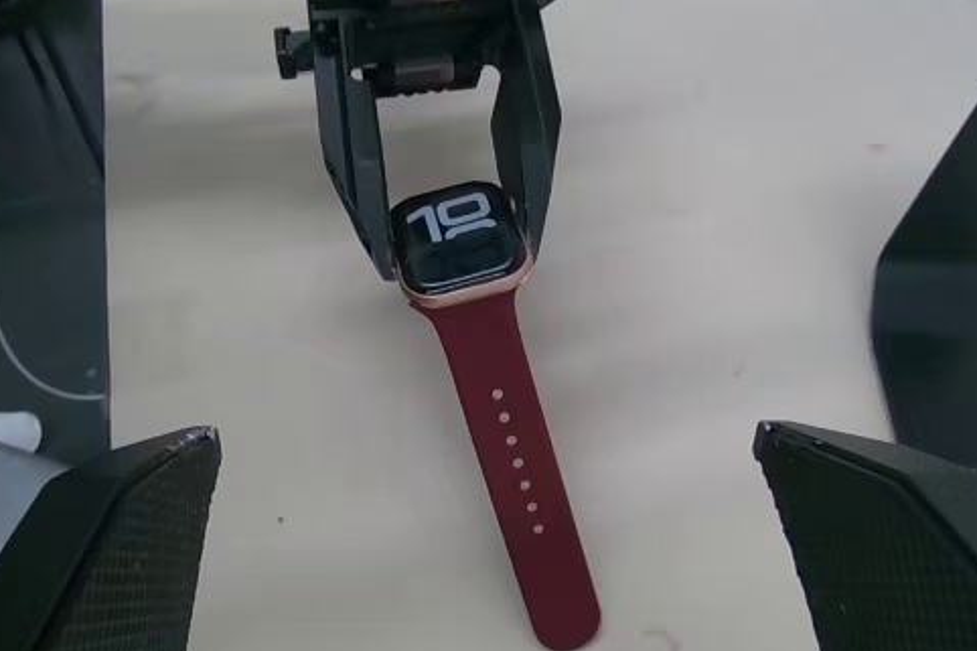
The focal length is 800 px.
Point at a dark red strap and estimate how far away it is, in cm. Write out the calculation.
Position in the image: (477, 331)
Edge pixels: (467, 304), (589, 642)
Size in the image = sqrt((589 - 467)^2 + (642 - 304)^2) = 359 px
Physical size: about 9.7 cm
Depth = focal length * physical size / size in the image = 800 * 9.7 / 359 = 21.6 cm
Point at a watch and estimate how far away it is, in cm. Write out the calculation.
Position in the image: (463, 258)
Edge pixels: (437, 193), (599, 613)
Size in the image = sqrt((599 - 437)^2 + (613 - 193)^2) = 450 px
Physical size: about 12.2 cm
Depth = focal length * physical size / size in the image = 800 * 12.2 / 450 = 21.7 cm
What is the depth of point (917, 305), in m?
0.27
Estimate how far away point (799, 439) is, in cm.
9.2
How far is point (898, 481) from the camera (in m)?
0.07
